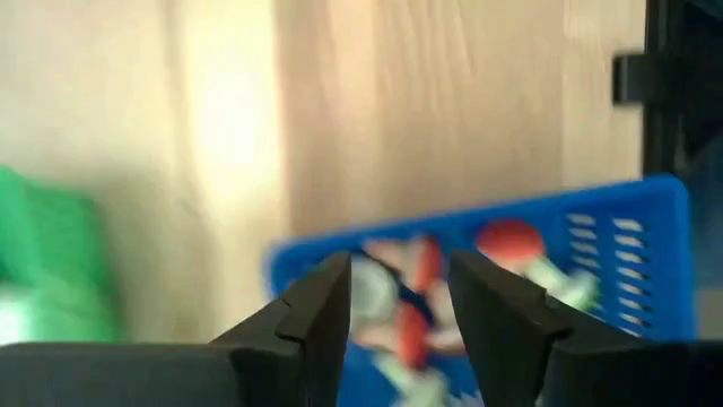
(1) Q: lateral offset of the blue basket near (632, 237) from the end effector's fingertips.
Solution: Should be 9.9 cm right.
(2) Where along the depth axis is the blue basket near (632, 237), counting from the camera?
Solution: That's 14.8 cm.
